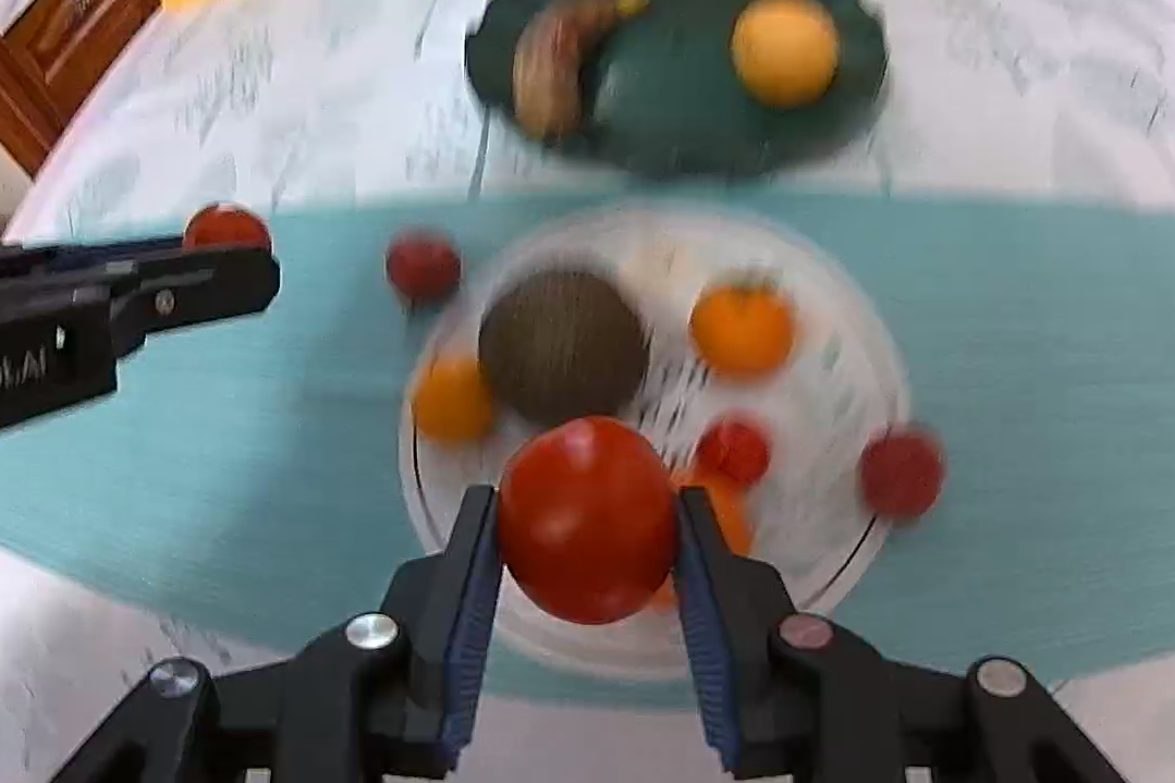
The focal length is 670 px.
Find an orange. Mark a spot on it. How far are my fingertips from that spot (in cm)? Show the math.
Where the fingertips would meet: at (590, 514), depth ≈ 12.9 cm
Orange: at (452, 405), depth ≈ 24.6 cm
Ahead = object depth − fingertip depth = 24.6 − 12.9 = 11.7 cm
Right of the fingertips ≈ -5.1 cm
Down from the fingertips ≈ -0.8 cm
Distance = √(ahead² + right² + down²) = √(11.7² + (-5.1)² + (-0.8)²) = 12.8 cm
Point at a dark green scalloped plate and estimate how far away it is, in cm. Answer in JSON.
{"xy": [664, 100], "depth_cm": 34.1}
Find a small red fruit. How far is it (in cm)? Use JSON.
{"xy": [900, 464], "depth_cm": 20.8}
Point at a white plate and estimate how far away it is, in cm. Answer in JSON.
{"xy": [840, 390], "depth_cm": 25.2}
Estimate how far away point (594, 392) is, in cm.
22.3
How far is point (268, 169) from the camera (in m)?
0.375
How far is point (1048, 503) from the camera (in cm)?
21.2
